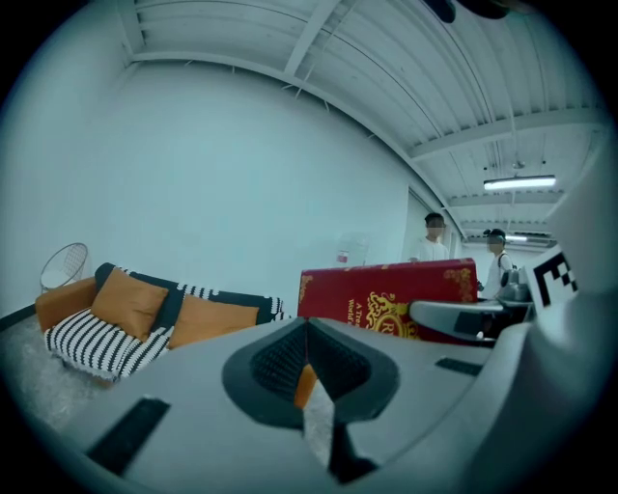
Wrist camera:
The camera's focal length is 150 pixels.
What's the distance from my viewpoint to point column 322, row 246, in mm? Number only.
1271
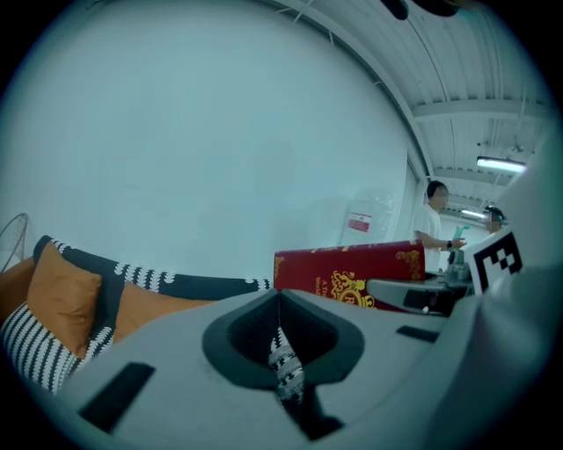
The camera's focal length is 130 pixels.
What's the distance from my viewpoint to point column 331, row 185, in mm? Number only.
754
